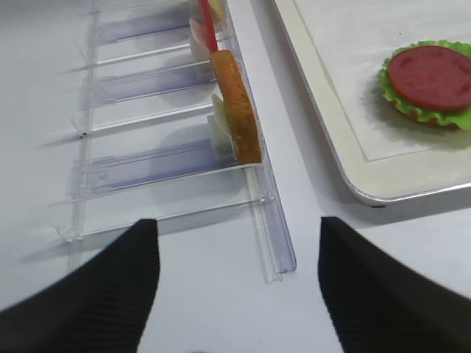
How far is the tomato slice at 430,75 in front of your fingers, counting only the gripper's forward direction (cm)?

23.3 cm.

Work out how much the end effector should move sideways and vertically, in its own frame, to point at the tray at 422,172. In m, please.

Right by 0.159 m, down by 0.053 m.

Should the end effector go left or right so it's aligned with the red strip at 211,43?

Left.

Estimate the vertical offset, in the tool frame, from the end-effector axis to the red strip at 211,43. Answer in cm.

Up by 4.7 cm.

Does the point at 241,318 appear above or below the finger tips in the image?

Below.

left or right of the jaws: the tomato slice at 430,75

Right.

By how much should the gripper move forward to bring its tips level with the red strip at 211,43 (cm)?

26.3 cm.

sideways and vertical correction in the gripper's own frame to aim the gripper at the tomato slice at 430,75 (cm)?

Right by 17.9 cm, up by 2.1 cm.

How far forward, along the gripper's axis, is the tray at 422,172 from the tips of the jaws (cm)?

18.0 cm.

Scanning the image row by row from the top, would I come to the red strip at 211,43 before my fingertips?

Yes.

